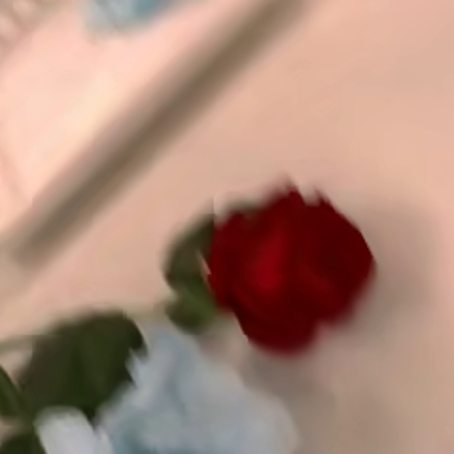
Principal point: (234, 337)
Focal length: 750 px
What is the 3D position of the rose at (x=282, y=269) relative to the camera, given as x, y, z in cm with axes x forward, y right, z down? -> 36.3, 2.4, -3.3
